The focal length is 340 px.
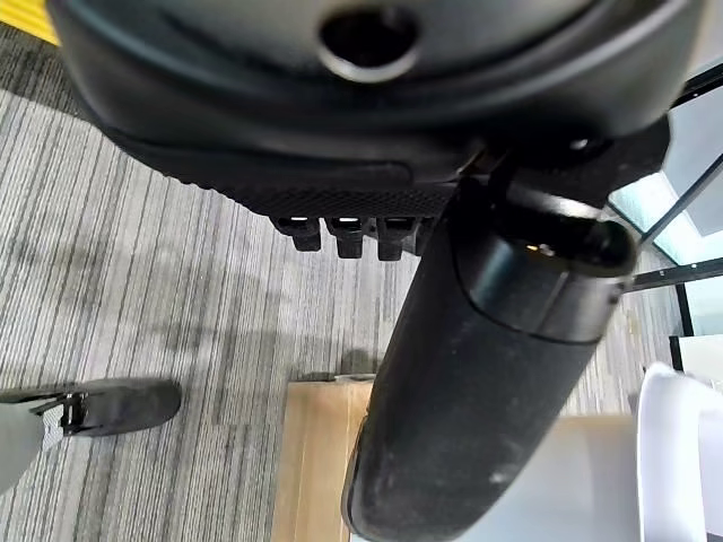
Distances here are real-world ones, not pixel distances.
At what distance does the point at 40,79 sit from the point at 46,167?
131mm

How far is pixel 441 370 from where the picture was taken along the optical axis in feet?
0.212

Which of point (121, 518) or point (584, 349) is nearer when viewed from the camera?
point (584, 349)

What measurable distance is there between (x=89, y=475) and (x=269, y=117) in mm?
576

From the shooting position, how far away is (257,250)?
22.53 inches

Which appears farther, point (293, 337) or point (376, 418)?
point (293, 337)

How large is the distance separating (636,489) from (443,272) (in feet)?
0.575

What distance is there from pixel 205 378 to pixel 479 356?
1.755 ft

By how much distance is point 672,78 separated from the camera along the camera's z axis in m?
0.049

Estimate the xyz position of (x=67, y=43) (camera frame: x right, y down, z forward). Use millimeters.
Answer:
(-42, -33, 45)

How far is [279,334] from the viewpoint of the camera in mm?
568

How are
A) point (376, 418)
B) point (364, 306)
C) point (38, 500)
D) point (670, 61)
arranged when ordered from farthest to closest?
point (364, 306)
point (38, 500)
point (376, 418)
point (670, 61)

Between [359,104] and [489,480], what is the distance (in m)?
0.077

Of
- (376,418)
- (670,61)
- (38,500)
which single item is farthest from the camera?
(38,500)

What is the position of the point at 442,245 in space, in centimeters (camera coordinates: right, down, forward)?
(1.2, -0.8, 6.3)

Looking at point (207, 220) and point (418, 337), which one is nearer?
point (418, 337)

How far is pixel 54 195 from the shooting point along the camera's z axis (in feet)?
1.483

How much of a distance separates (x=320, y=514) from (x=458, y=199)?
504mm

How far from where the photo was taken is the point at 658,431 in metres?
0.161

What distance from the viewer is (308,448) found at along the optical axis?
1.577ft

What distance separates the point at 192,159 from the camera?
0.060 m

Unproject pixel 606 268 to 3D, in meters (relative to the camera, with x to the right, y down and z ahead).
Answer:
(0.038, -0.003, 0.056)

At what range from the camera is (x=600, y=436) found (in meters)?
0.181
